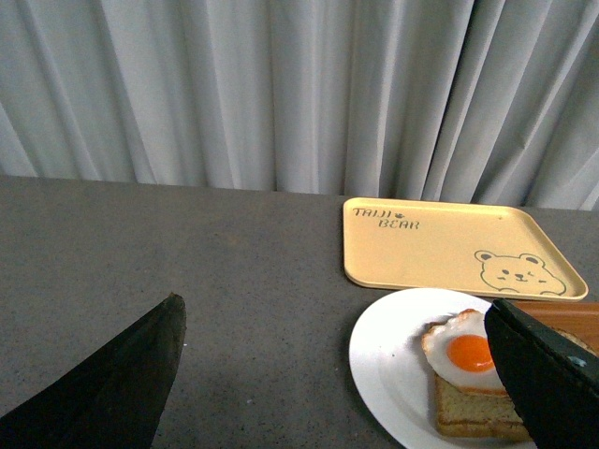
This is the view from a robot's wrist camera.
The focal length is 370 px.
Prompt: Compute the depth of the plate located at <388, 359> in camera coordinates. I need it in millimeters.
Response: 371

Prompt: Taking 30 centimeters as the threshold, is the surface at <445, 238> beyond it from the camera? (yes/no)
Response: yes

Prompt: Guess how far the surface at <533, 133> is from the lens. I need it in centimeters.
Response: 59.2

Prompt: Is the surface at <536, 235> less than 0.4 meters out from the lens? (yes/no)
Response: no

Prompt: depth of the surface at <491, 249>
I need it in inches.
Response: 21.9

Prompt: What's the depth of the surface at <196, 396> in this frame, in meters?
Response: 0.342

